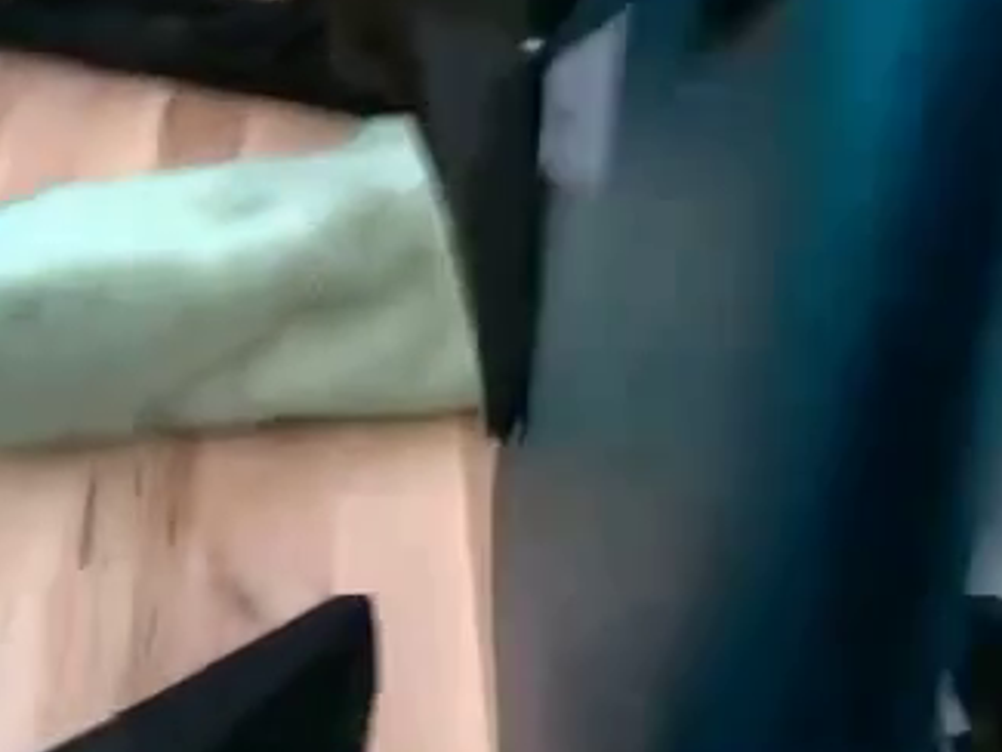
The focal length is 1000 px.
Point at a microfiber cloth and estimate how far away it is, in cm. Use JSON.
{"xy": [211, 294], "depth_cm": 31.2}
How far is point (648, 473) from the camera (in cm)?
8.3
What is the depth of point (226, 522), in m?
0.33
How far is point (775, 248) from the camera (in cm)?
5.9
